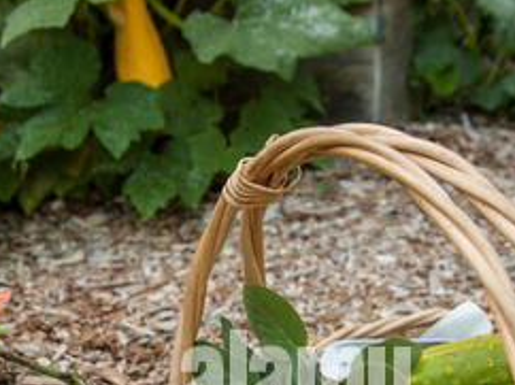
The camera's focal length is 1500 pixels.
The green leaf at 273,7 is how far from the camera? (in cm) 179.4 cm
